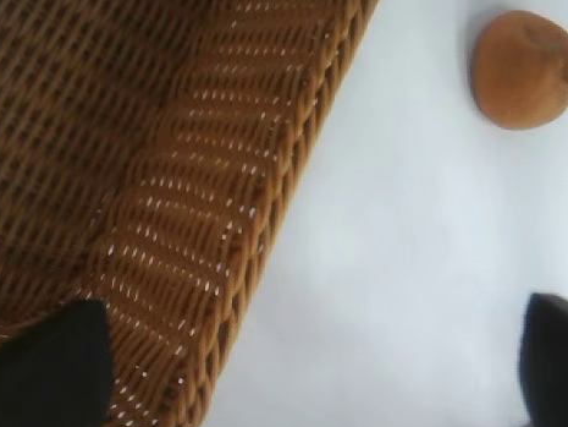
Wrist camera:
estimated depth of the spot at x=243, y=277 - 22.6 centimetres
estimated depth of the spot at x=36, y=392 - 9.7 centimetres
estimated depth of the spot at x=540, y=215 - 51.3 centimetres
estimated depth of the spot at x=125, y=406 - 22.6 centimetres
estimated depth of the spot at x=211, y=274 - 23.1 centimetres
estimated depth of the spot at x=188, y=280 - 23.8 centimetres
